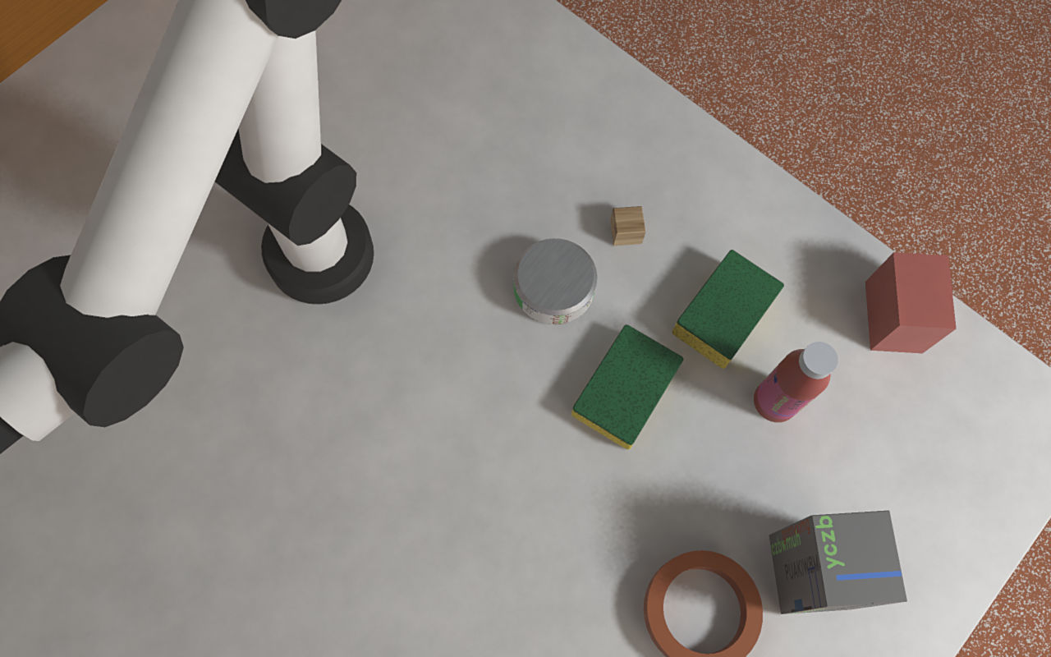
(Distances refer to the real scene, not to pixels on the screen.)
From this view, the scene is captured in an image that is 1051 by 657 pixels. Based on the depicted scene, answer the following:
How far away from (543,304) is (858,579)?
0.382m

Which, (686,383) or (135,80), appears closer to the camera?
(686,383)

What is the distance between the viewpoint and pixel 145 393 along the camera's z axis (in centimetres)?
66.8

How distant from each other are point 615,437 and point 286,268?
1.209ft

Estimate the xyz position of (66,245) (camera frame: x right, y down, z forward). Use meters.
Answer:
(-0.484, -0.088, 0.971)

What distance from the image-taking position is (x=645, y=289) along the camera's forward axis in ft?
3.176

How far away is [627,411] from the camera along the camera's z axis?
0.895 metres

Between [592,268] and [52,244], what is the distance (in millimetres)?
567

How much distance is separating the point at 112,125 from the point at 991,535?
100.9cm

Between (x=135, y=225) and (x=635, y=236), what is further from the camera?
(x=635, y=236)

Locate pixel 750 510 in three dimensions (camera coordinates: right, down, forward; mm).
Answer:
(217, 176, 892)

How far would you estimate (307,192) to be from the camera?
764 mm

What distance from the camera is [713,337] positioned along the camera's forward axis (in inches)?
35.91

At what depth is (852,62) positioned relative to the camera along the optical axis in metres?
2.062

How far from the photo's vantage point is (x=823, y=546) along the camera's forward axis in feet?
2.471

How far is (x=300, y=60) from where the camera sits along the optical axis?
0.665 meters

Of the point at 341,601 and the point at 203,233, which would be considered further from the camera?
the point at 203,233
